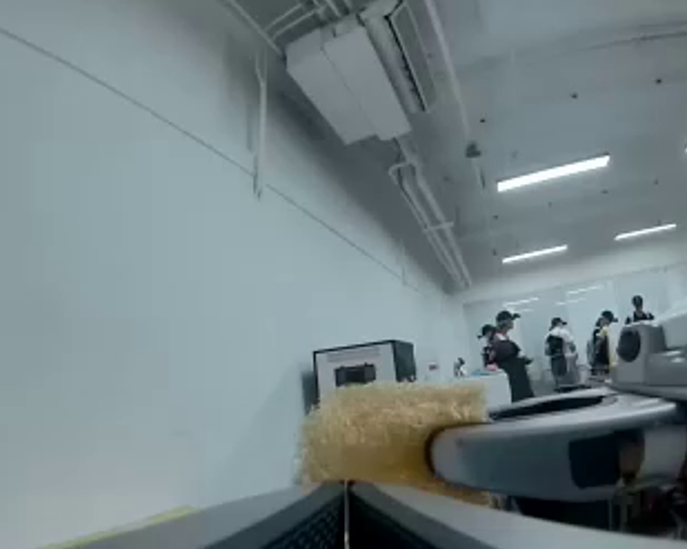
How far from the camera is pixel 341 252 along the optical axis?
248.0cm

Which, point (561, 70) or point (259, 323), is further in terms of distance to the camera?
point (561, 70)

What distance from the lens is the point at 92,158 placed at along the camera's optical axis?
3.017 feet

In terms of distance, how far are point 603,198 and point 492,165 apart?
97.93 inches

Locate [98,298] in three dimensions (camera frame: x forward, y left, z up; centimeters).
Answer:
(85.6, 71.5, -5.5)

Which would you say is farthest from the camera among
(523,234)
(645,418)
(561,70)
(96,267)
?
(523,234)

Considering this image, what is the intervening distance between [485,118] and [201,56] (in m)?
2.77

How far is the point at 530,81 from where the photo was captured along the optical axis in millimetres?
2684

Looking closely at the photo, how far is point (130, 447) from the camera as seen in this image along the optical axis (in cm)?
80.0

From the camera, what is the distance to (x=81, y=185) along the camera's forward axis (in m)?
0.87

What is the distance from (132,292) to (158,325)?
141 mm

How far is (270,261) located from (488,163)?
3.28 metres

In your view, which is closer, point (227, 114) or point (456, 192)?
point (227, 114)

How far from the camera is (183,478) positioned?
916mm

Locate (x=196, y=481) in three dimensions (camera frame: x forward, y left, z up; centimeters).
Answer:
(95.8, 50.8, -69.5)

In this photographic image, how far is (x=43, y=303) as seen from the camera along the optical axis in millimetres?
704

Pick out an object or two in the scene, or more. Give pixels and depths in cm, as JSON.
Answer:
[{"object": "scrubber", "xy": [381, 427], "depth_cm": 15.1}]

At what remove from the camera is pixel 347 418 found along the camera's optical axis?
0.522ft
